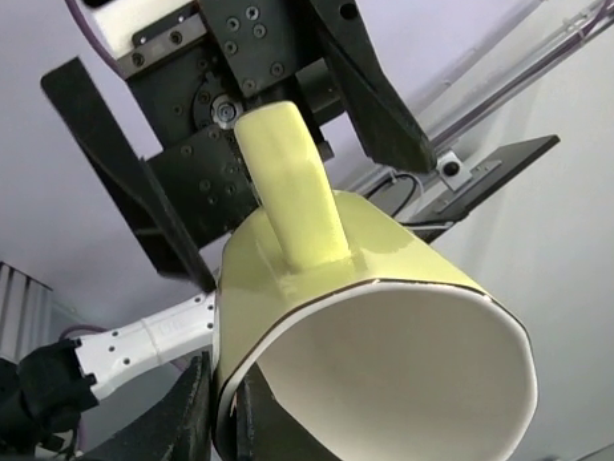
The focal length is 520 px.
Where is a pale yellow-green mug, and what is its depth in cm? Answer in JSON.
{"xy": [392, 358], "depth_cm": 16.8}
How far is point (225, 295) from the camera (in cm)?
15.2
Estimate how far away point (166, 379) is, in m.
0.932
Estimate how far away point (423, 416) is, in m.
0.162
